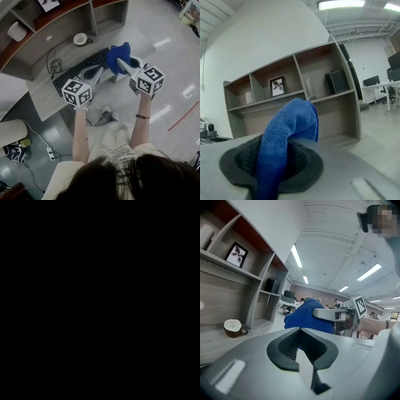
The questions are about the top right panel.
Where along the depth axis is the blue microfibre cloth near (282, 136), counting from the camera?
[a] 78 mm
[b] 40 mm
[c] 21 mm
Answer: [a] 78 mm
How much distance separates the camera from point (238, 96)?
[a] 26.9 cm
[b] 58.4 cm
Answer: [b] 58.4 cm
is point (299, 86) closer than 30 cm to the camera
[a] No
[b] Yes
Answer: [a] No
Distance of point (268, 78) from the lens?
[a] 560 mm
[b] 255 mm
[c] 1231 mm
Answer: [a] 560 mm
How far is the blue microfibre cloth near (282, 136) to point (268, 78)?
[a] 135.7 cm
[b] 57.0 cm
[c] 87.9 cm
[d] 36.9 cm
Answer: [b] 57.0 cm
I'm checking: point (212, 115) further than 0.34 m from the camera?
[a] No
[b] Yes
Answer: [b] Yes
